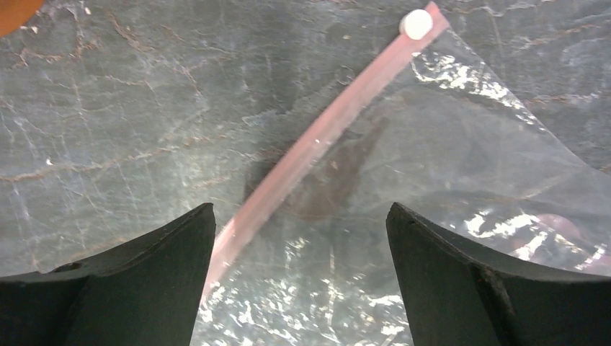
**Question:** Okay, the spot at pixel 59,257 versus the spot at pixel 537,278: which one's closer to the camera?
**Answer:** The spot at pixel 537,278

**Question:** Okay, the spot at pixel 203,263 versus the spot at pixel 292,81: which one's closer to the camera?
**Answer:** The spot at pixel 203,263

**Question:** Please tell me the depth of the spot at pixel 88,213 as seen from the camera. Give it in centimeters. Roughly is fine.
**Answer:** Approximately 19cm

**Question:** How far away from the viewer does the spot at pixel 585,104 sit? Give it in centimeters. Roughly is fine.
**Answer:** Approximately 19cm

